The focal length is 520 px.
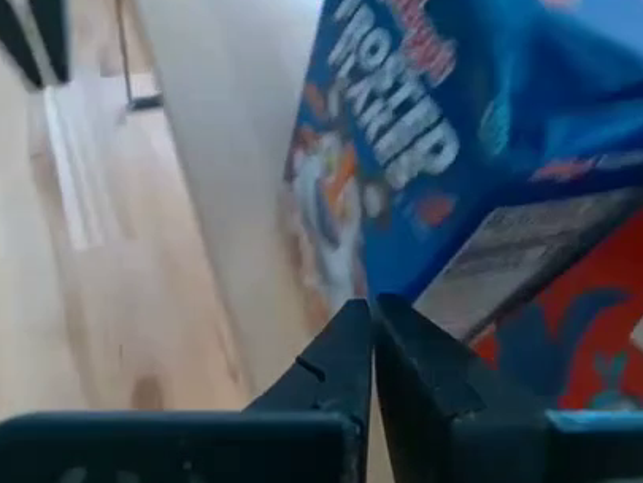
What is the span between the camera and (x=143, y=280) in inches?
12.86

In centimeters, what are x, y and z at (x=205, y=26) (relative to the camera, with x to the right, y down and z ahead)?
(-5.5, -10.2, 24.1)

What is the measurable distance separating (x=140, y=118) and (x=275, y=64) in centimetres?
19.7

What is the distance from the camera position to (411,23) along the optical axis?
0.309 ft

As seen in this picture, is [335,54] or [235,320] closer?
[335,54]

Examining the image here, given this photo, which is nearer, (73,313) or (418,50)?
(418,50)

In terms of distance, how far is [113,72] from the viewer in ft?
1.357

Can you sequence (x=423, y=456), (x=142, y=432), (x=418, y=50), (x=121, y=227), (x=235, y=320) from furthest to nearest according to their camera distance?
1. (x=121, y=227)
2. (x=235, y=320)
3. (x=418, y=50)
4. (x=423, y=456)
5. (x=142, y=432)

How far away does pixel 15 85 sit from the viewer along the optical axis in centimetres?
38.9

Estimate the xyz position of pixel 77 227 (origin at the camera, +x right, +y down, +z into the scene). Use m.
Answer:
(-0.159, -0.009, 0.336)

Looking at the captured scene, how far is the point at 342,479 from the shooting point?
37 mm

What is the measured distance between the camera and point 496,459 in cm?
4.7

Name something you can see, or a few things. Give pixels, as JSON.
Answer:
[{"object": "blue box", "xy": [443, 115]}]

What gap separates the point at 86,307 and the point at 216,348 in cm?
8.2

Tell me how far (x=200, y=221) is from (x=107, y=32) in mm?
334

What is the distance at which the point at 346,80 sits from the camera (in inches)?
4.54

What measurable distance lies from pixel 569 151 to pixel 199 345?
0.271 meters

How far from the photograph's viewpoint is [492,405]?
0.201 feet
